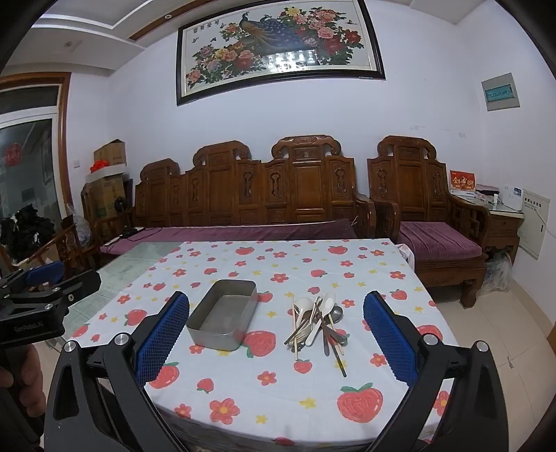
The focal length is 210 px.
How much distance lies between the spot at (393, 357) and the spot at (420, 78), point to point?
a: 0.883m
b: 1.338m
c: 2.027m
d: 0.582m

c

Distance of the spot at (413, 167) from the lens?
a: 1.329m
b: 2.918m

a

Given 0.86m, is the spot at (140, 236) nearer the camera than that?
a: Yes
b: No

b

